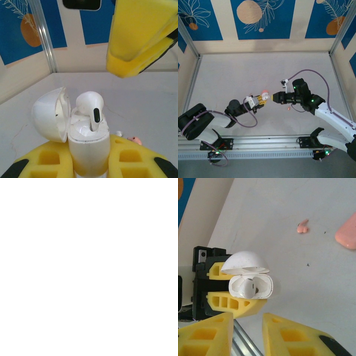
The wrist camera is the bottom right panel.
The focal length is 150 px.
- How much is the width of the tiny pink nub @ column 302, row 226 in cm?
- 1.9 cm.
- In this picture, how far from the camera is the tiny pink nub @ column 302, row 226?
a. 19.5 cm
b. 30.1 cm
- b
